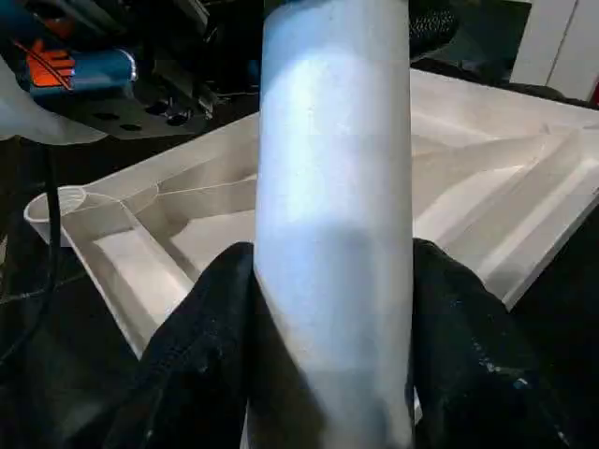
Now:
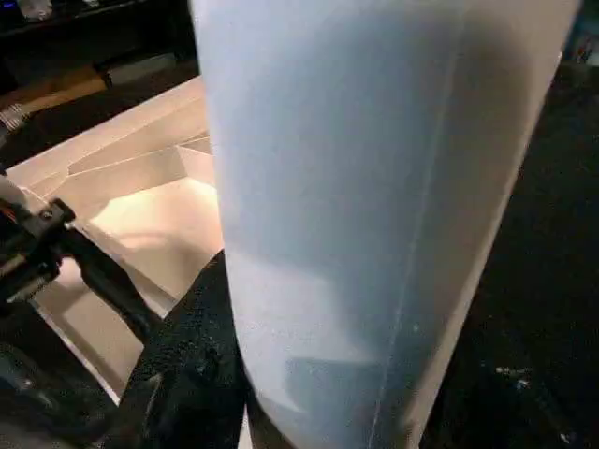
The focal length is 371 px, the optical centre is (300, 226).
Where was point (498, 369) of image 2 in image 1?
on the gripper
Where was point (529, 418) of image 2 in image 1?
on the gripper
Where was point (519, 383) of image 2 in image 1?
on the gripper
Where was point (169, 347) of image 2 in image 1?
on the gripper
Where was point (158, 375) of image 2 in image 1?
on the gripper
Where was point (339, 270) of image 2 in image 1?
out of view
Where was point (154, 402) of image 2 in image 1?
on the gripper
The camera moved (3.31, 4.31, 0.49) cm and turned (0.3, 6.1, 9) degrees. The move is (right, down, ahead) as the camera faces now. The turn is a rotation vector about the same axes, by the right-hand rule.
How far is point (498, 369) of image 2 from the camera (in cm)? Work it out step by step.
In image 1: it moves with the camera, so can't triangulate
Depth ≈ 6.4 cm
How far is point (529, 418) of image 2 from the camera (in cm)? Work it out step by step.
In image 1: it moves with the camera, so can't triangulate
Depth ≈ 5.9 cm
